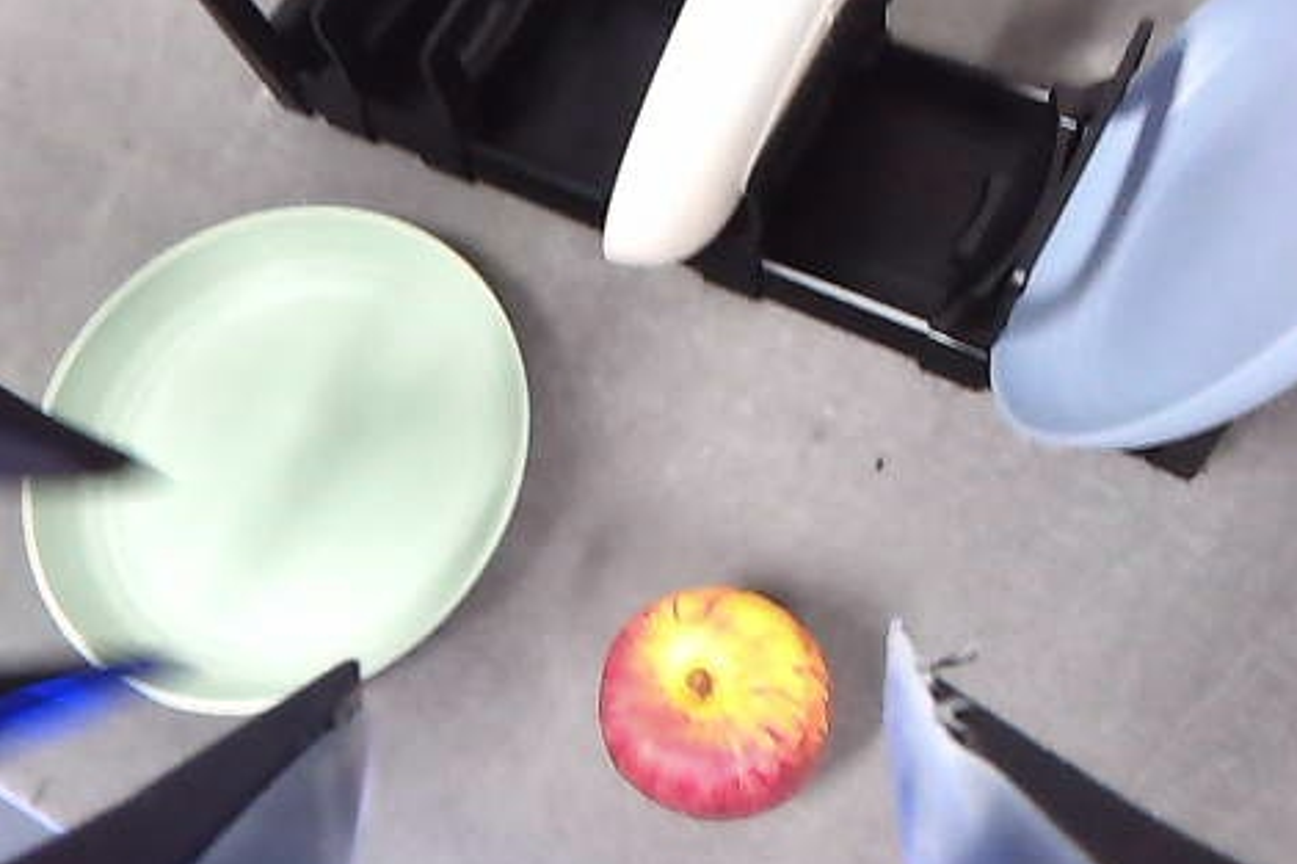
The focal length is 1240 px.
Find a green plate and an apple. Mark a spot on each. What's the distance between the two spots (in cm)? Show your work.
Green plate: at (288, 445), depth ≈ 48.5 cm
Apple: at (718, 696), depth ≈ 36.6 cm
Offset in the image plane ≈ 17.7 cm
Depth offset = 48.5 - 36.6 = 11.9 cm
Distance = sqrt(offset in the image plane^2 + depth offset^2) = sqrt(17.7^2 + 11.9^2) = 21.3 cm
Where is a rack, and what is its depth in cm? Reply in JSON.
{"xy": [564, 73], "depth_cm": 51.7}
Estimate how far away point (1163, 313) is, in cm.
37.3
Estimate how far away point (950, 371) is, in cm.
44.1
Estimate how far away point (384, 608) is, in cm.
45.0
